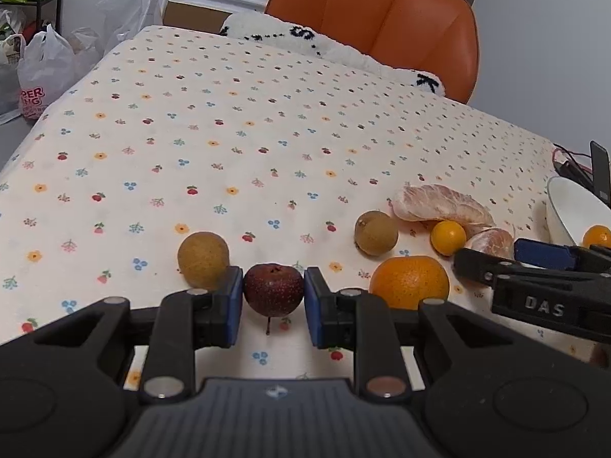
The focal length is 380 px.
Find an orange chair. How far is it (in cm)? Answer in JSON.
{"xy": [381, 14], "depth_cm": 78.1}
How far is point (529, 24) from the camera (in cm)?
116.0
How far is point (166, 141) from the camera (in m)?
0.259
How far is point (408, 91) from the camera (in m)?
0.496
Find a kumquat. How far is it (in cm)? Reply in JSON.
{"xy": [448, 236], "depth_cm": 23.8}
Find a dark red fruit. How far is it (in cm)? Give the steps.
Location: (272, 288)
Opposite edges: (251, 268), (292, 312)
Size in pixels = √((292 − 251)² + (312 − 268)²) = 60 px
Physical size ≈ 2.4 cm
Distance = focal length × physical size / size in pixels = 380 × 2.4 / 60 = 15.2 cm
